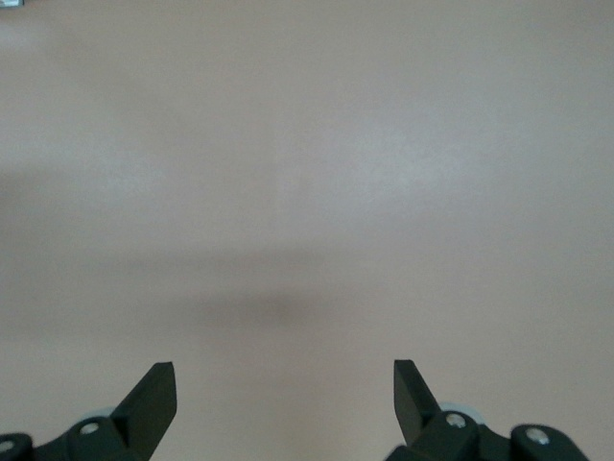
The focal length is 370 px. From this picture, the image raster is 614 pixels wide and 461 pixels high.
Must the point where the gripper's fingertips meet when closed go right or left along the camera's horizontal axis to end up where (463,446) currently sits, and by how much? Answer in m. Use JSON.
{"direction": "right", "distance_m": 0.050}

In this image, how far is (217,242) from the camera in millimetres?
605

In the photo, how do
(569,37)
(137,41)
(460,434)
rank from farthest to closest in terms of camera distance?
(137,41), (569,37), (460,434)

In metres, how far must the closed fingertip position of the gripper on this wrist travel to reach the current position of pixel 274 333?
0.461

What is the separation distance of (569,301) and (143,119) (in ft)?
2.375

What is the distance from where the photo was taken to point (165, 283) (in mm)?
620

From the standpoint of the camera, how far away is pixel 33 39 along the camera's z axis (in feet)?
1.970

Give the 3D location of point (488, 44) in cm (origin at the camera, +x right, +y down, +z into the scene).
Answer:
(26.1, -27.3, 53.5)

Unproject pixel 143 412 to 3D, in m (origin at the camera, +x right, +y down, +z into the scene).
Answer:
(-0.054, 0.059, 0.121)

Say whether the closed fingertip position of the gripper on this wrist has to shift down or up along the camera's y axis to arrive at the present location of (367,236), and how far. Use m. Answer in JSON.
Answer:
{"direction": "up", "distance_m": 0.052}

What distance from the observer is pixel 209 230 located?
60.4 centimetres

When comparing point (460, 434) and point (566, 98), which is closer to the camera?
point (460, 434)

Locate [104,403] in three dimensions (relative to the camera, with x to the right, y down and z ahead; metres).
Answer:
(-0.363, 0.304, 0.650)

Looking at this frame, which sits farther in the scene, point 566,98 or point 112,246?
point 112,246

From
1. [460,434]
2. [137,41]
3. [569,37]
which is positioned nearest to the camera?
[460,434]

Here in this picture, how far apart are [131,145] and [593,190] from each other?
2.344ft

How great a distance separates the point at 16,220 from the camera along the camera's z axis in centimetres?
63.4

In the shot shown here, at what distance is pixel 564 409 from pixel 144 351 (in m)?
0.690

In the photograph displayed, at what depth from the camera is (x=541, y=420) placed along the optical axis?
581 mm

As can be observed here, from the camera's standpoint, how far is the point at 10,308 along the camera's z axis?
65.1cm

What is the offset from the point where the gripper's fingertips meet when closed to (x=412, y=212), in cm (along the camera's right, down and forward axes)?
(16.8, -8.9, 40.6)

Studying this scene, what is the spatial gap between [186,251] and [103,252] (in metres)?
0.148

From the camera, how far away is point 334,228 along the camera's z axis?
0.584 m

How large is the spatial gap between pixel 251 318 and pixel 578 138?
1.858 feet

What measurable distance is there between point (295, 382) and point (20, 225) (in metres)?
0.543

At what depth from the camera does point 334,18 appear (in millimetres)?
552
